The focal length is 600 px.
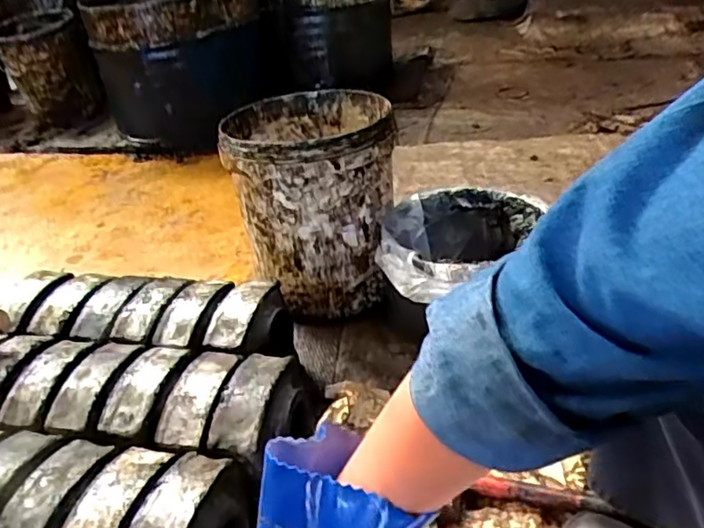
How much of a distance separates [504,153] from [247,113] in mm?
700

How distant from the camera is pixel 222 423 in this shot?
0.692 m

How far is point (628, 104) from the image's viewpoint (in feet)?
5.275

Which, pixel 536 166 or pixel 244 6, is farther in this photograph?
pixel 244 6

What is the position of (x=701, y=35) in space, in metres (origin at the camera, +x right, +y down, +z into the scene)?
(1.063, -0.695, 1.813)

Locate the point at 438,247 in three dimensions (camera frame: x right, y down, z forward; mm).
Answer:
(164, -30, 1127)

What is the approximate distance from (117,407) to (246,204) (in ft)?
1.274

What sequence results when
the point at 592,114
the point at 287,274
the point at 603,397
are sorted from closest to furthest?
the point at 603,397, the point at 287,274, the point at 592,114

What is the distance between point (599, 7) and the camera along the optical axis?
196.6cm

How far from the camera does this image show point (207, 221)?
1402 mm

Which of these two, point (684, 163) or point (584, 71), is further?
point (584, 71)

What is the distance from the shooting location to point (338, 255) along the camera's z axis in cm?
97.9

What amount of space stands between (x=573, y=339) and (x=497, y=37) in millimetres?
1904

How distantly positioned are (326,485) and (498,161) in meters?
1.218

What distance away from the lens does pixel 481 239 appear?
43.30 inches

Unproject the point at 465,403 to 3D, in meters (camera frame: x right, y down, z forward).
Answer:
(0.058, 0.072, 0.306)

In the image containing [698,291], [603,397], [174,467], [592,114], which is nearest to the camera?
[698,291]

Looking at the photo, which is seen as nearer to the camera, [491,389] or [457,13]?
[491,389]

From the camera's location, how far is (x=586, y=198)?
271 mm

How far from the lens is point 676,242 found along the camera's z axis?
0.792 ft

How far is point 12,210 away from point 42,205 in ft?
0.230

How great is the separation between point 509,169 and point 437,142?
0.773 ft

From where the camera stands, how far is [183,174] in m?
1.590
